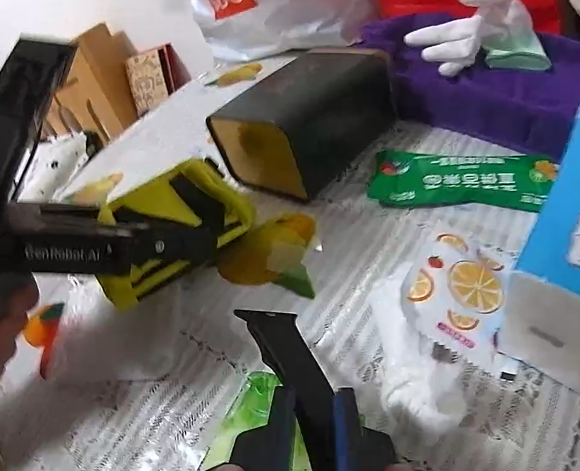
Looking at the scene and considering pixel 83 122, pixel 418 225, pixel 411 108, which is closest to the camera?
pixel 418 225

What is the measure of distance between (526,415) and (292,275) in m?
0.138

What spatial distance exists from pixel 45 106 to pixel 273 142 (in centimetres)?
13.0

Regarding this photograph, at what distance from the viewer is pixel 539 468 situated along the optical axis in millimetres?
104

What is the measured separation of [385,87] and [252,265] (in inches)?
6.41

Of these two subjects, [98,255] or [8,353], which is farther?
[8,353]

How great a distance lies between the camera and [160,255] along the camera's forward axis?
0.189 meters

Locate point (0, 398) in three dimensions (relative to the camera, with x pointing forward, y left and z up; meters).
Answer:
(0.213, 0.221, -0.110)

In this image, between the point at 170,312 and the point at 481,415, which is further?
the point at 170,312

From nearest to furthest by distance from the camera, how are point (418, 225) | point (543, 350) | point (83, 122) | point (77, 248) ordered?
point (543, 350) < point (77, 248) < point (418, 225) < point (83, 122)

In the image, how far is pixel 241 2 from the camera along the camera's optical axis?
43.1 centimetres

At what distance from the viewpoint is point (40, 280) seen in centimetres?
30.0

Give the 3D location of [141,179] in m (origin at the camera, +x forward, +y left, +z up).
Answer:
(0.358, 0.144, 0.058)

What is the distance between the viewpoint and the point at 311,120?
0.743 feet

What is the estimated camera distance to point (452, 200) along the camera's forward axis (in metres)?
0.217

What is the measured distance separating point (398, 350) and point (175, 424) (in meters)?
0.110

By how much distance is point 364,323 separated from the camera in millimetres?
177

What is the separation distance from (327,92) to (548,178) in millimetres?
149

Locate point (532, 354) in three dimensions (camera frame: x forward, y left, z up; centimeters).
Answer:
(12.9, -9.8, -4.5)

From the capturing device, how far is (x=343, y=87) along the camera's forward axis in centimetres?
24.0

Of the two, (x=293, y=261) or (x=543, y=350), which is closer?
(x=543, y=350)

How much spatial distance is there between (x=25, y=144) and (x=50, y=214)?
0.054 metres

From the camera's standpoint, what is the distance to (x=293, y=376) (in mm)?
126
